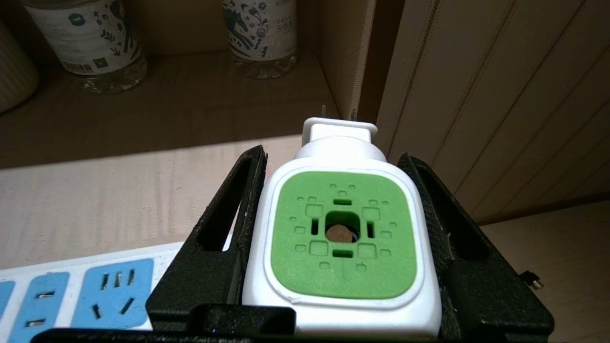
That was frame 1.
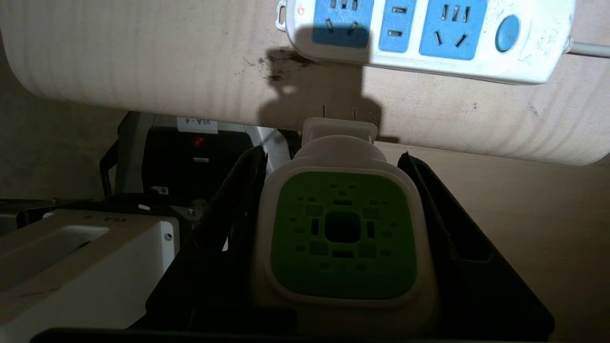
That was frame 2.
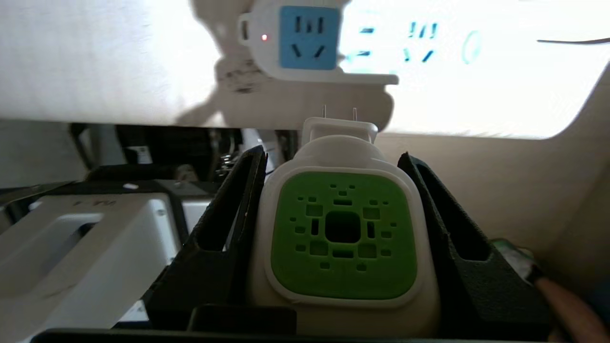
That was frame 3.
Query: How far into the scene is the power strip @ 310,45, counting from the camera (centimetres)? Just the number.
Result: 18.4
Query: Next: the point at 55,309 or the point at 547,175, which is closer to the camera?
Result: point at 55,309
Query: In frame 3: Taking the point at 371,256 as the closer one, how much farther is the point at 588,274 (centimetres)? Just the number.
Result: 99.4
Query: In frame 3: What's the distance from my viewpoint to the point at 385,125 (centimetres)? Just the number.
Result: 25.1
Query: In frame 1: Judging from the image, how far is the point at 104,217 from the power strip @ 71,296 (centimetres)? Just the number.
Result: 7.4
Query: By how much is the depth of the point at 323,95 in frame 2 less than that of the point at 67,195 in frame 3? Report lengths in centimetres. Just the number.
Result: 16.4
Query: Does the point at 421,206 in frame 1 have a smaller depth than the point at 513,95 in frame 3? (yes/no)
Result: Yes.
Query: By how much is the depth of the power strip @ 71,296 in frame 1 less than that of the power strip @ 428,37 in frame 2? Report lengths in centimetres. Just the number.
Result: 3.1
